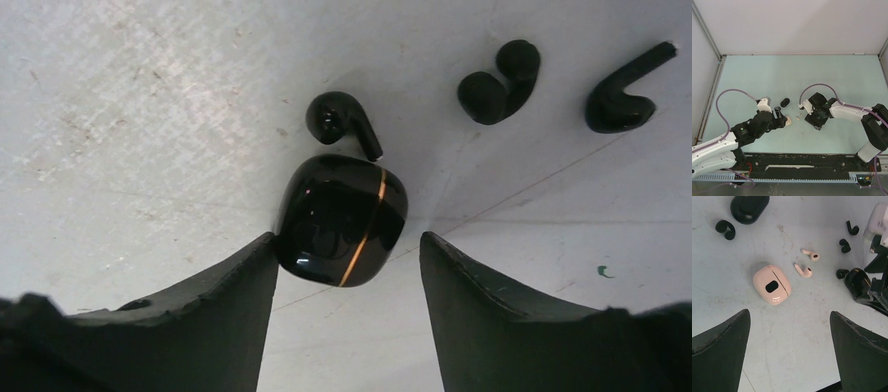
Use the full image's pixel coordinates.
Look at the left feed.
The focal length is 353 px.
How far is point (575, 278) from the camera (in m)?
0.169
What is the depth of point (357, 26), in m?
0.107
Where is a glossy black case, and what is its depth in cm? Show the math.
Position in the image: (341, 219)
Edge pixels: (323, 283), (358, 159)
Size in pixels = √((358 - 323)² + (283 - 159)²) = 129 px
Real size ≈ 4.7 cm
Distance = focal length × real size / size in pixels = 353 × 4.7 / 129 = 12.9 cm
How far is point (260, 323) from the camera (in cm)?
11.9
